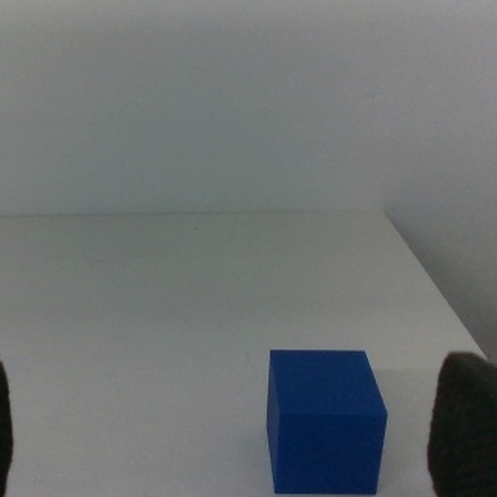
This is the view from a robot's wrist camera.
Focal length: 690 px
by how far is the blue cube above or below the gripper axis in the wrist cam image
Use centimetres. Digits only. Count down as positive.
+11.4
Does the end effector have to travel left to line up with the blue cube?
no
